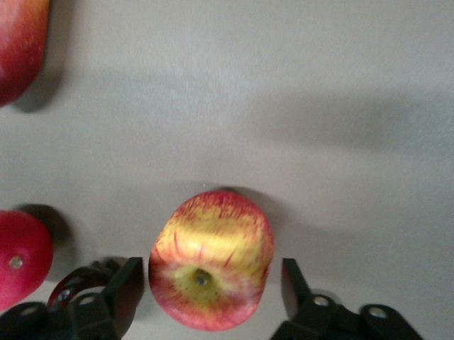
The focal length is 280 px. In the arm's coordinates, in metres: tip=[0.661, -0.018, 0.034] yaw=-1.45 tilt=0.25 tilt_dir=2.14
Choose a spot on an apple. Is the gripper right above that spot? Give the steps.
Apple: pixel (211, 258)
Going straight down, the gripper lands at: (212, 276)
Offset right in the image ≈ 0.008 m
Offset up in the image ≈ 0.027 m
Image right, in the arm's axes = (cos(yaw), sin(yaw)) = (cos(-1.45), sin(-1.45)) = (0.121, -0.993)
Image up, in the arm's axes = (-sin(yaw), cos(yaw)) = (0.993, 0.121)
Move = offset right × image right + offset up × image up = 0.008 × (0.121, -0.993) + 0.027 × (0.993, 0.121) = (0.028, -0.005) m
New position = tip + move = (0.661, -0.018) + (0.028, -0.005) = (0.689, -0.023) m
Distance to move = √(0.028² + (-0.005)²) = 0.028 m
Lined up (within 0.02 m)? 0.028 ≥ 0.02, so no
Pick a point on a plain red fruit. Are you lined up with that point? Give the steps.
Plain red fruit: pixel (18, 258)
Going straight down, the gripper lands at: (212, 276)
Offset right in the image ≈ -0.141 m
Offset up in the image ≈ 0.000 m
Image right, in the arm's axes = (cos(yaw), sin(yaw)) = (cos(-1.45), sin(-1.45)) = (0.121, -0.993)
Image up, in the arm's axes = (-sin(yaw), cos(yaw)) = (0.993, 0.121)
Move = offset right × image right + offset up × image up = -0.141 × (0.121, -0.993) + 0.000 × (0.993, 0.121) = (-0.017, 0.140) m
New position = tip + move = (0.661, -0.018) + (-0.017, 0.140) = (0.644, 0.122) m
Distance to move = √((-0.017)² + 0.140²) = 0.141 m
Lined up (within 0.02 m)? 0.141 ≥ 0.02, so no
